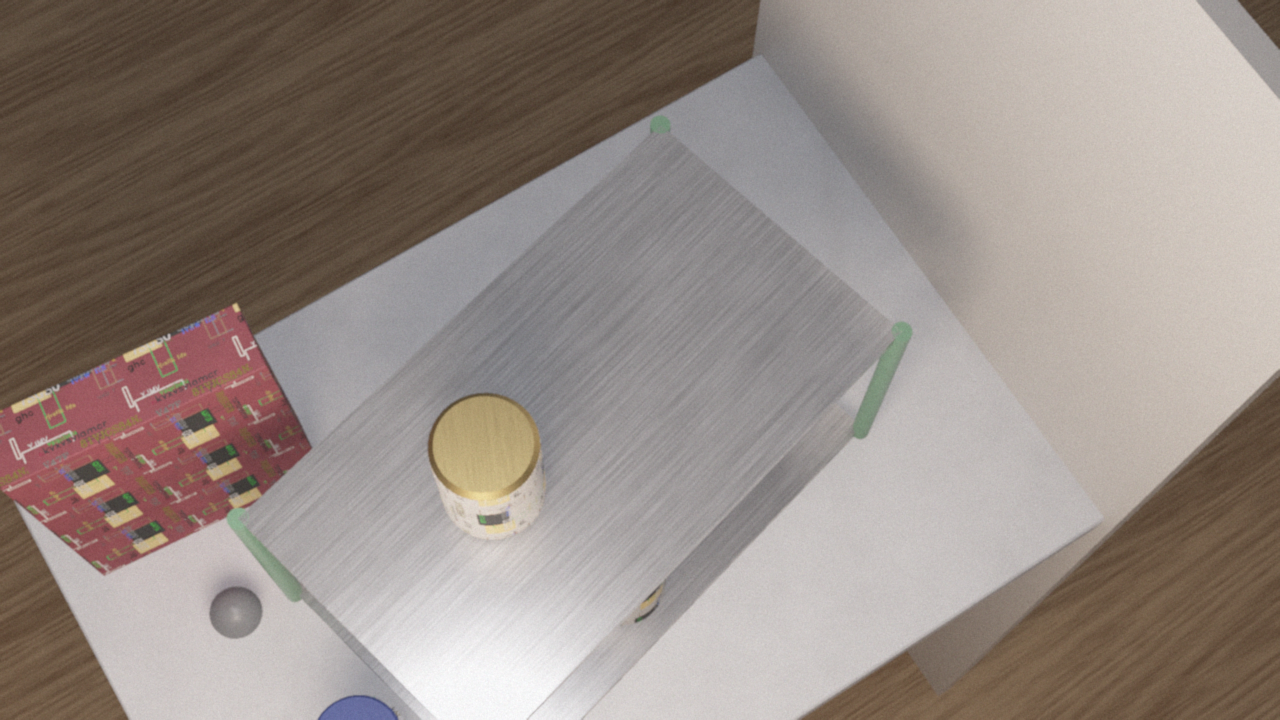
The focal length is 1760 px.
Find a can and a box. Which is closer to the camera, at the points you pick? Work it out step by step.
Can: pixel (488, 465), depth ≈ 114.6 cm
Box: pixel (152, 442), depth ≈ 127.8 cm
Compare the depths: 114.6 < 127.8
Closer: can
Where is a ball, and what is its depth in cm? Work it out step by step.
Pixel: (235, 612)
Edges: (217, 631), (254, 593)
Apparent size = sqrt((254 - 217)^2 + (631 - 593)^2) = 53 px
Physical size ≈ 4.2 cm
Distance = focal length * physical size / apparent size = 1760 * 4.2 / 53 = 139.5 cm
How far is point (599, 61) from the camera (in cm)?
262.1
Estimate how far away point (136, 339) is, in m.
2.460
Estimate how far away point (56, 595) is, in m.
2.334
